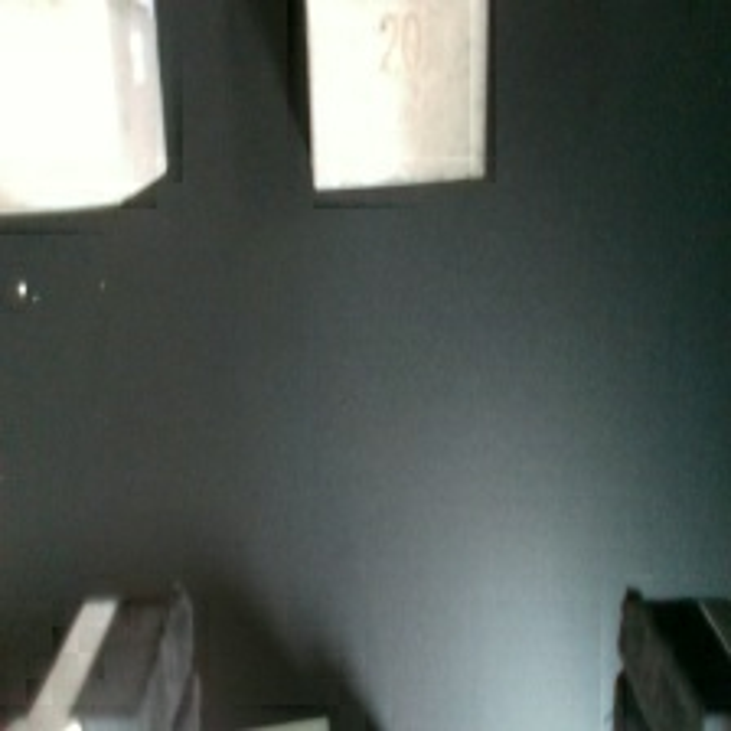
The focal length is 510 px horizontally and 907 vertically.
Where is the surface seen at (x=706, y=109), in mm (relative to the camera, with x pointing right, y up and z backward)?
(83, 35, -127)

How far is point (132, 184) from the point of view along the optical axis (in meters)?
0.093

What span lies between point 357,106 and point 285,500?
2.49 inches

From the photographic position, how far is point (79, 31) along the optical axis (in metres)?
0.081

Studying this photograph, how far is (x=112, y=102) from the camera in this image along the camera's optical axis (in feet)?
0.277

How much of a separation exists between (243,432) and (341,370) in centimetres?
2.5

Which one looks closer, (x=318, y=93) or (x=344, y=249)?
(x=318, y=93)

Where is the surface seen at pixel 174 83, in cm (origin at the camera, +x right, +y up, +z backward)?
(-4.2, 3.3, -11.1)

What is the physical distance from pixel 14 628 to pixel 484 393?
0.119 m

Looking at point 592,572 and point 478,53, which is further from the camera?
point 592,572

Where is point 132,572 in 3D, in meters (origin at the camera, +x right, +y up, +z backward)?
(-0.058, -0.029, -0.126)

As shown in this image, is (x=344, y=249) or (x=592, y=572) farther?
(x=592, y=572)

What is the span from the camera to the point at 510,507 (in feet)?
0.451

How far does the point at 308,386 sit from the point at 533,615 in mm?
73

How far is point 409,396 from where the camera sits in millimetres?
129

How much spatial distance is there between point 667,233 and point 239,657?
0.125 metres

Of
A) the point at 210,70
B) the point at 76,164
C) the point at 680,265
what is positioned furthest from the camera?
the point at 680,265

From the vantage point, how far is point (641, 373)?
0.447 feet

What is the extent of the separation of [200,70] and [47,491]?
0.065m

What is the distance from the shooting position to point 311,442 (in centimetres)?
12.7

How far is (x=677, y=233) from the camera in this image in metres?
0.131

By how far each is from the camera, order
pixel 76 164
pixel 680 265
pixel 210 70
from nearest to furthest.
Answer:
pixel 76 164 < pixel 210 70 < pixel 680 265

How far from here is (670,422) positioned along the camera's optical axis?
0.140 meters
